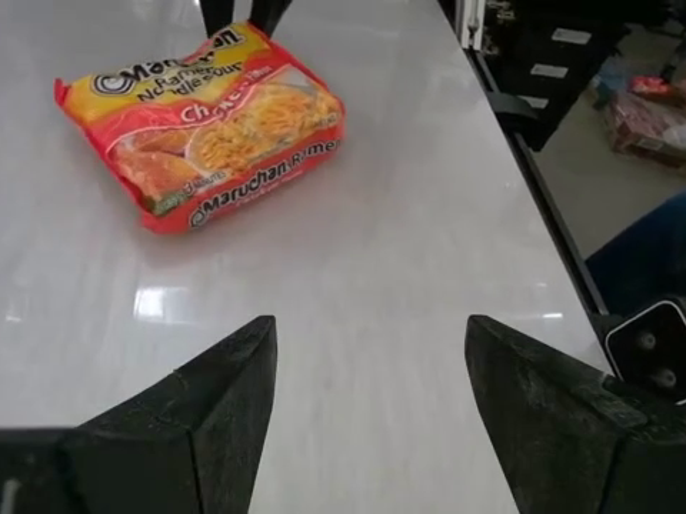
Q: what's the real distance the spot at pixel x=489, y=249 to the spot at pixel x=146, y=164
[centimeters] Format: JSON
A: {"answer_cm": 18.4}
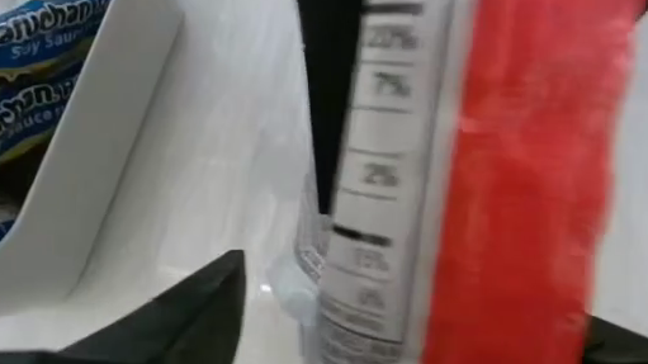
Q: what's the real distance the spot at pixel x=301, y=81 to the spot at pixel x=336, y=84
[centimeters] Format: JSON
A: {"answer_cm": 13.9}
